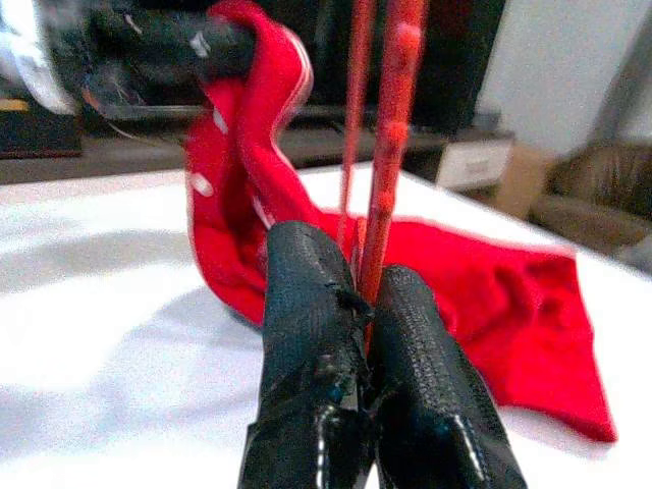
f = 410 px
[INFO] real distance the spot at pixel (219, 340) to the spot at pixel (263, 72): 18.0 centimetres
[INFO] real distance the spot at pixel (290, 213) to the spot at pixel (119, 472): 16.6 centimetres
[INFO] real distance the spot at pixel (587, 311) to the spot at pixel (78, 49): 47.0 centimetres
